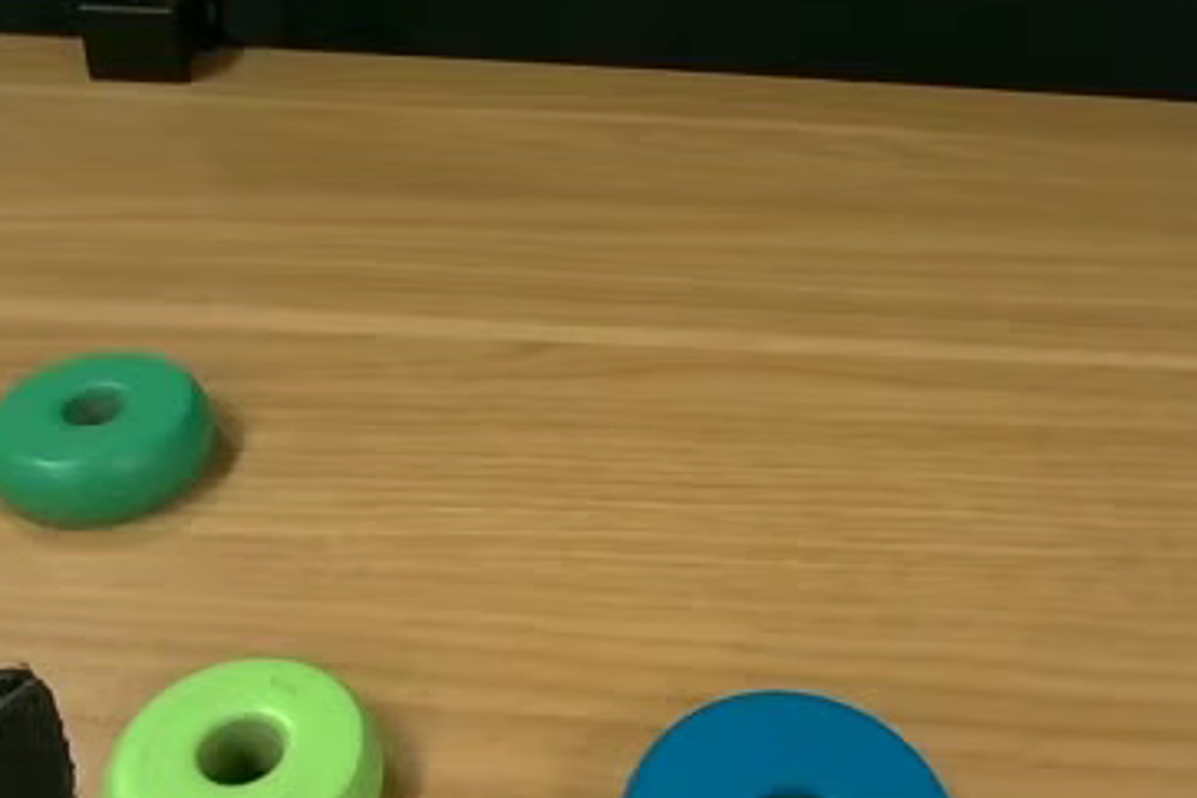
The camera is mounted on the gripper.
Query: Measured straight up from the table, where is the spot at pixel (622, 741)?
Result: 0.000 metres
